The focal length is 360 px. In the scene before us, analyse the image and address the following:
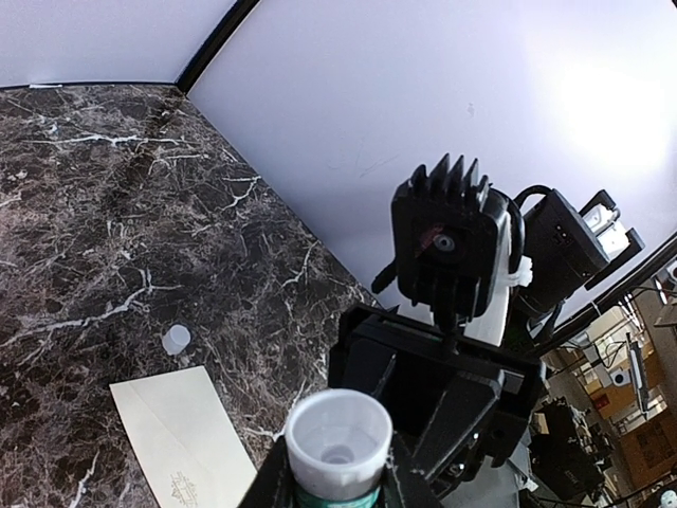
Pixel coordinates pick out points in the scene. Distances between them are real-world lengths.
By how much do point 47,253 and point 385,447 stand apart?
369 mm

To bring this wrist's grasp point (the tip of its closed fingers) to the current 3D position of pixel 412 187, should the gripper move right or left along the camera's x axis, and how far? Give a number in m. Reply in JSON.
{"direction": "right", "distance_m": 0.023}

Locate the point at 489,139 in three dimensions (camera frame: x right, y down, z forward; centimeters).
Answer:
(30.6, -22.2, 62.8)

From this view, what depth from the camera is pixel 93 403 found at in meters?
0.245

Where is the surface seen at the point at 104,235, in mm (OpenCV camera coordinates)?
(-255, -22, 357)

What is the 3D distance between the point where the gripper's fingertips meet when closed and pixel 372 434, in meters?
0.025

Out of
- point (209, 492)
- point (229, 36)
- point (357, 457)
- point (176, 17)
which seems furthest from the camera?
point (229, 36)

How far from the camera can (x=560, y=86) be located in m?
0.545

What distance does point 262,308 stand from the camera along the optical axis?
0.485m

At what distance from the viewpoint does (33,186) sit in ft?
1.016

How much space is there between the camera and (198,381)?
33.9 cm

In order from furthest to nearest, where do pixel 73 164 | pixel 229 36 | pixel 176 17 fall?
pixel 229 36 > pixel 176 17 > pixel 73 164

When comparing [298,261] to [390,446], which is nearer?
[390,446]

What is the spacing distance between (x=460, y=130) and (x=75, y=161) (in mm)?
646

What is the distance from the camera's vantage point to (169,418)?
0.948 feet

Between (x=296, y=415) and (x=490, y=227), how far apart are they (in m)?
0.076

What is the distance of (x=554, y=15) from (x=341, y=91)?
46.6 centimetres

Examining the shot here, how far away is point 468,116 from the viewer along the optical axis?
626mm

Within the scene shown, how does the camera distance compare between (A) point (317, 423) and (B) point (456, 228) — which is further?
(B) point (456, 228)

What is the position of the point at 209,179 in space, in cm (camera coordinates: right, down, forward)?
(-20.0, -12.7, 57.8)

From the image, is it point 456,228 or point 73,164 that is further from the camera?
point 73,164

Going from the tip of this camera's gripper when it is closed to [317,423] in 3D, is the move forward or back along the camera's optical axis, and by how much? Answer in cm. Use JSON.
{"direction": "back", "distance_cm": 1.8}

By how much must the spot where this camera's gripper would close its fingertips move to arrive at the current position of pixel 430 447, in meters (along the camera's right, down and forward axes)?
(0.032, 0.012, 0.018)

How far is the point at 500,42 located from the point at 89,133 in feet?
2.355

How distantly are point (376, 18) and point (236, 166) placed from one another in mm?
406

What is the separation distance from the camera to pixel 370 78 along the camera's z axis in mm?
657

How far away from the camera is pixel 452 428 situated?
0.115m
